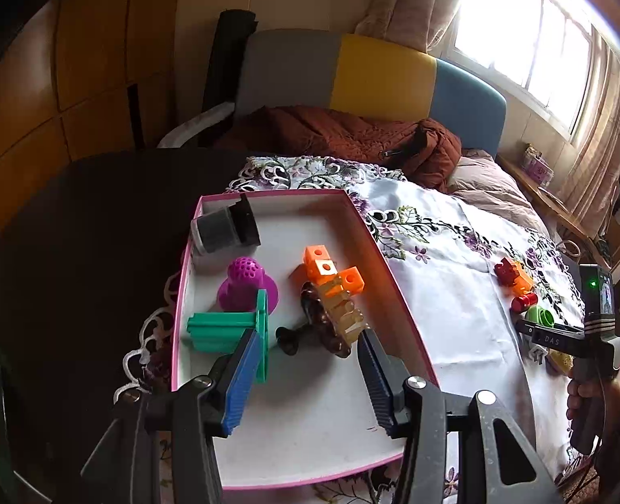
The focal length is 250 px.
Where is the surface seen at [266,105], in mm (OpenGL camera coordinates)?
(-166, 568, -832)

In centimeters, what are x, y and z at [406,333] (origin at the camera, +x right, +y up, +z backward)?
(8.3, -6.9, -19.2)

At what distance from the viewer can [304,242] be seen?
280mm

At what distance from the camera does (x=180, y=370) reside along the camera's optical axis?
146 mm

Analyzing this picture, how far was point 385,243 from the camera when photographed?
0.31 m

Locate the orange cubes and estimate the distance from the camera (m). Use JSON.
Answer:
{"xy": [328, 269], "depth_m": 0.230}

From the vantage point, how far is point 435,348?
0.20 metres

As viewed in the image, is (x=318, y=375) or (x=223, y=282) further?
(x=223, y=282)

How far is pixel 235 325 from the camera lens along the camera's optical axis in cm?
16.2

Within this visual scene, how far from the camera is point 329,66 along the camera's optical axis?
0.73 meters

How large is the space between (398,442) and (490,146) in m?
1.13

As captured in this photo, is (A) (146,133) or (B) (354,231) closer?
(B) (354,231)

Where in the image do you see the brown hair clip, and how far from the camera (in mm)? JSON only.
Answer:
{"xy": [328, 323], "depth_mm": 160}

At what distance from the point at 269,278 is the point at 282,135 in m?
0.53

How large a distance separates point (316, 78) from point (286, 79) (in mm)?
114

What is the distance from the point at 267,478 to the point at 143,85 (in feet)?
4.40

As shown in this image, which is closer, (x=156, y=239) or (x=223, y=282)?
(x=223, y=282)

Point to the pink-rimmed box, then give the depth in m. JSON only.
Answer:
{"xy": [395, 293], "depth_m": 0.213}

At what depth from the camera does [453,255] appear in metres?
0.31

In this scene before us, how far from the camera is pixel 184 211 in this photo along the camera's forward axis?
307mm
